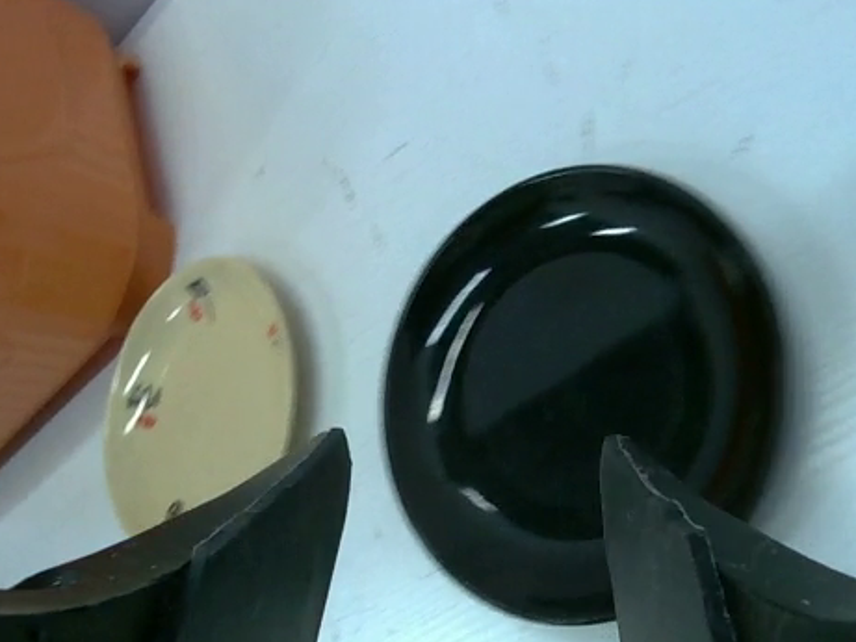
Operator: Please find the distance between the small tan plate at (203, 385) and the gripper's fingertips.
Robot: approximately 27 cm
